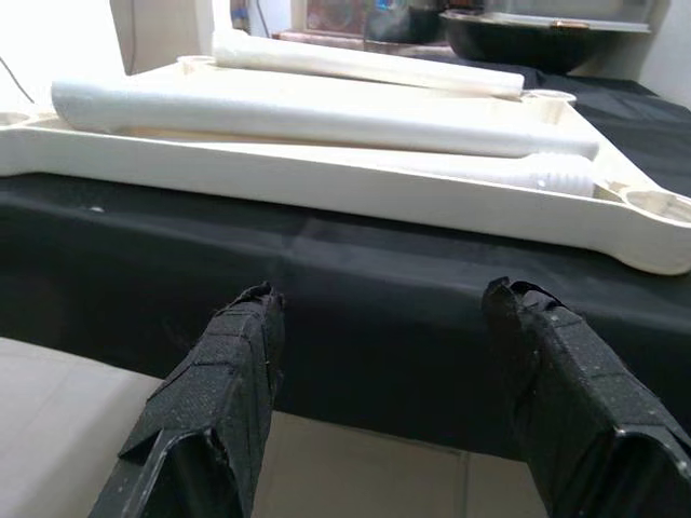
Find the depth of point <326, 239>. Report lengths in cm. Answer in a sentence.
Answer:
In camera coordinates, point <326, 239> has a depth of 25.8 centimetres.
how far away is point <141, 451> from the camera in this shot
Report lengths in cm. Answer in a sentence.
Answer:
Point <141, 451> appears at a camera distance of 5.8 centimetres.
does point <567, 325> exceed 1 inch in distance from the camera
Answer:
Yes.
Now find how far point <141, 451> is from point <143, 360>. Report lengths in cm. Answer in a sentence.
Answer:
Point <143, 360> and point <141, 451> are 26.4 centimetres apart.
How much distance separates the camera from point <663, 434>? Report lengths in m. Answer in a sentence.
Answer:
Point <663, 434> appears at a camera distance of 0.058 metres.
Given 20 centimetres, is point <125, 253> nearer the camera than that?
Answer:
No.
